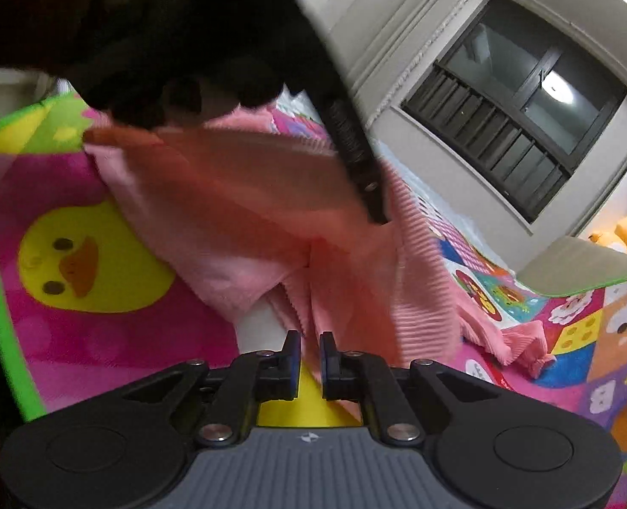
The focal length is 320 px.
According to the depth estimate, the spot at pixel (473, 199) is 2077 mm from the camera.
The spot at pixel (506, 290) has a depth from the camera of 679 mm.
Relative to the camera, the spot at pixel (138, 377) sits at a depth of 131 mm.
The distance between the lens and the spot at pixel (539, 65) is 1656 mm.
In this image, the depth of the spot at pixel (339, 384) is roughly 93 mm.
